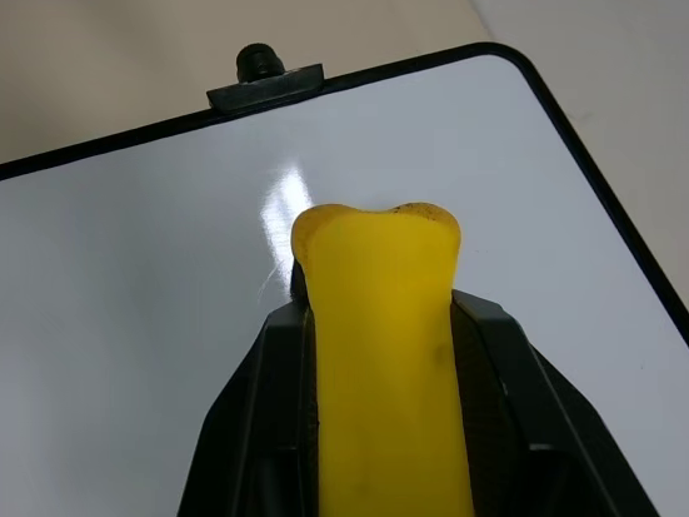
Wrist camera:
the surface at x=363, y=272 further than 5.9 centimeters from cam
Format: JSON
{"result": true}

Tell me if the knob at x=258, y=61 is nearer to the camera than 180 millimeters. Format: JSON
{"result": true}

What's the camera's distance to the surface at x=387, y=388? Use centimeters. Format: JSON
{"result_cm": 8.2}

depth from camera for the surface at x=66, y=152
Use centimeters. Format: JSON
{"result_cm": 12.3}

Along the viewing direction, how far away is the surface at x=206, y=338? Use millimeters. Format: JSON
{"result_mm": 111}

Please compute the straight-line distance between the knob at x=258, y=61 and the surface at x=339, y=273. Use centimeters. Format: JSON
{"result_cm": 7.0}

